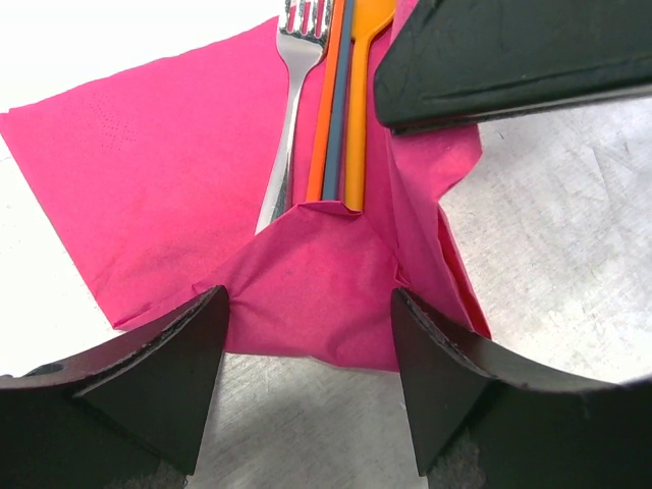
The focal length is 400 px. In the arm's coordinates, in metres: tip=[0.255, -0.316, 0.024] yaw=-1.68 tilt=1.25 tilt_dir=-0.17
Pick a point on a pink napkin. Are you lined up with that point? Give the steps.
Pink napkin: pixel (146, 162)
Spot straight below the gripper: (308, 297)
Error right in the image ~ -0.069 m
Error up in the image ~ 0.054 m
Image right, in the arm's axes = (cos(yaw), sin(yaw)) = (cos(-1.68), sin(-1.68)) = (-0.109, -0.994)
Image up, in the arm's axes = (-sin(yaw), cos(yaw)) = (0.994, -0.109)
Move = error right * image right + error up * image up = -0.069 * (-0.109, -0.994) + 0.054 * (0.994, -0.109) = (0.061, 0.063) m
New position = tip + move = (0.255, -0.316) + (0.061, 0.063) = (0.316, -0.253) m
Distance to move = sqrt(0.061**2 + 0.063**2) = 0.088 m
Lined up (within 0.02 m)? 0.088 >= 0.02, so no
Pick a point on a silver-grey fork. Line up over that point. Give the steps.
Silver-grey fork: pixel (302, 48)
Spot straight below the gripper: (308, 297)
Error right in the image ~ -0.008 m
Error up in the image ~ 0.120 m
Image right, in the arm's axes = (cos(yaw), sin(yaw)) = (cos(-1.68), sin(-1.68)) = (-0.109, -0.994)
Image up, in the arm's axes = (-sin(yaw), cos(yaw)) = (0.994, -0.109)
Move = error right * image right + error up * image up = -0.008 * (-0.109, -0.994) + 0.120 * (0.994, -0.109) = (0.120, -0.005) m
New position = tip + move = (0.255, -0.316) + (0.120, -0.005) = (0.375, -0.321) m
Distance to move = sqrt(0.120**2 + (-0.005)**2) = 0.120 m
Lined up before the move (within 0.02 m)? 0.120 >= 0.02, so no
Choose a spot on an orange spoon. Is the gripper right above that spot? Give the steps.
Orange spoon: pixel (372, 19)
Spot straight below the gripper: (308, 297)
Error right in the image ~ 0.025 m
Error up in the image ~ 0.136 m
Image right, in the arm's axes = (cos(yaw), sin(yaw)) = (cos(-1.68), sin(-1.68)) = (-0.109, -0.994)
Image up, in the arm's axes = (-sin(yaw), cos(yaw)) = (0.994, -0.109)
Move = error right * image right + error up * image up = 0.025 * (-0.109, -0.994) + 0.136 * (0.994, -0.109) = (0.132, -0.040) m
New position = tip + move = (0.255, -0.316) + (0.132, -0.040) = (0.387, -0.356) m
Distance to move = sqrt(0.132**2 + (-0.040)**2) = 0.138 m
Lined up (within 0.02 m)? 0.138 >= 0.02, so no
